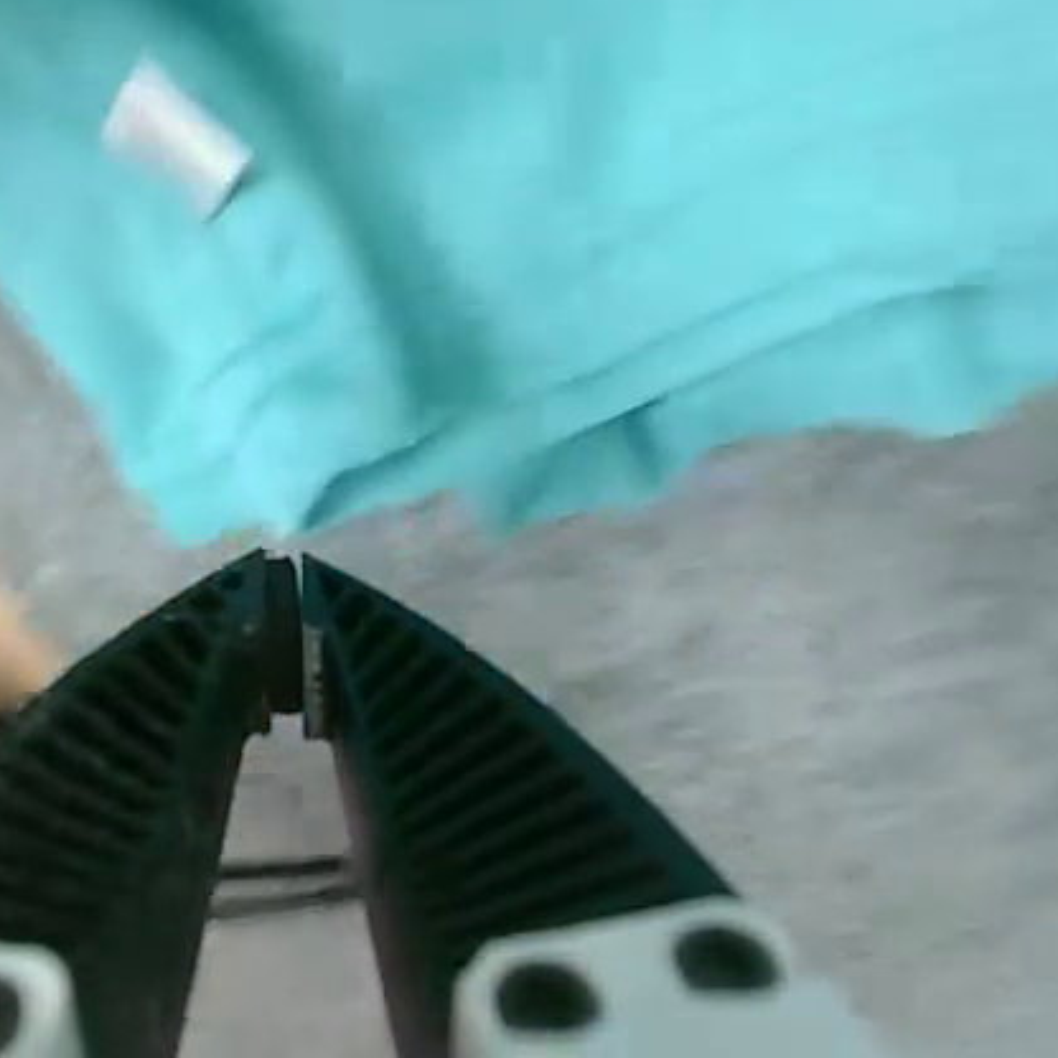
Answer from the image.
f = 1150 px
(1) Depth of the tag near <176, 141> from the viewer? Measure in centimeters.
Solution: 15.5 cm.
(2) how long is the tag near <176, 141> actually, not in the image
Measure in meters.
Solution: 0.020 m.
